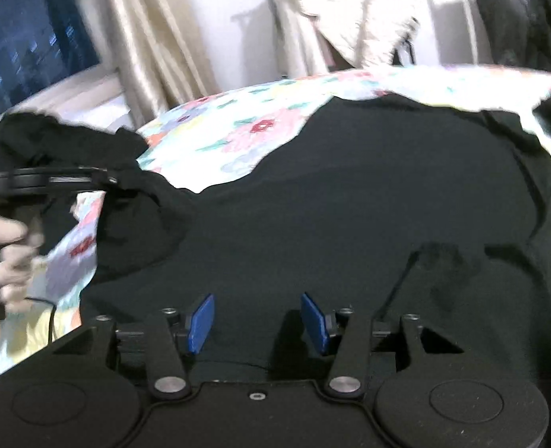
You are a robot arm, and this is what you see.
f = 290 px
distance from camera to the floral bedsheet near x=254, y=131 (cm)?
46.0cm
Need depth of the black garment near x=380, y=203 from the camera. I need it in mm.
230mm
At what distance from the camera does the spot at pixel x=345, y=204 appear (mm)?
239mm
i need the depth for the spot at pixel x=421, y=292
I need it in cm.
15.8cm
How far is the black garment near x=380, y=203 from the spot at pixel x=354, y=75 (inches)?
21.2in
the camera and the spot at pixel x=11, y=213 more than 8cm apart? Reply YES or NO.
YES
